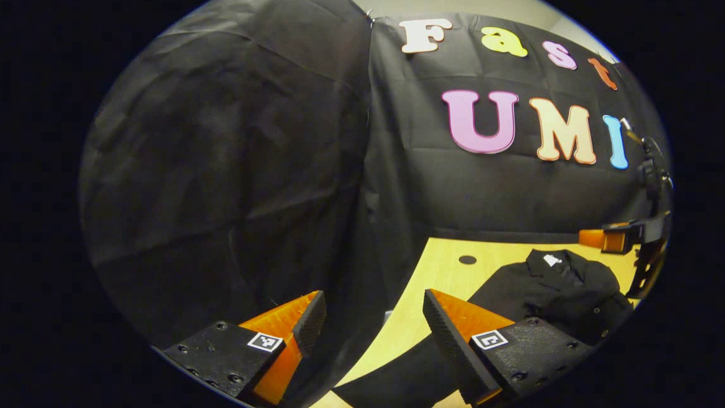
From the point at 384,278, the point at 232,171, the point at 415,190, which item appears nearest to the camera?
the point at 232,171

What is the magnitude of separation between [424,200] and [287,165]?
0.630 meters

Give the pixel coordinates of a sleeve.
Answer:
(405,380)

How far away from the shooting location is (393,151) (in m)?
0.860

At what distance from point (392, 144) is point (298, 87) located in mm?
561

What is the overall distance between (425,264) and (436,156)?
0.513m

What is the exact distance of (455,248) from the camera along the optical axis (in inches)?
21.65

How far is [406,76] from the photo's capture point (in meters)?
0.735

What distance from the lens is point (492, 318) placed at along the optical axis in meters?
0.078

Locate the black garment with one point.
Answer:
[556, 291]

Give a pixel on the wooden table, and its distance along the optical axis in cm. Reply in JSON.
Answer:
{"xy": [436, 273], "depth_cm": 44.1}

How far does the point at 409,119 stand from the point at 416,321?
2.776 ft

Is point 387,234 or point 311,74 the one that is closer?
point 311,74

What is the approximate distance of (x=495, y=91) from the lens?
0.549 m

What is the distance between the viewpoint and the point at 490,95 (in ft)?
1.856

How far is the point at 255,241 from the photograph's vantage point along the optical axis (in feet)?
0.978

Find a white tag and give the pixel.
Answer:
[551,259]

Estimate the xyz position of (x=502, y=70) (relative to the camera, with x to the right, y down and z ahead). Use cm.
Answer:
(58.4, -64.2, 49.2)

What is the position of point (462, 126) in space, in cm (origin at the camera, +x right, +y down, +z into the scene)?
(40.2, -35.6, 67.8)

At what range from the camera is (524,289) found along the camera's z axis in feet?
0.957

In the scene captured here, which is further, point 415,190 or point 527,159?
point 415,190
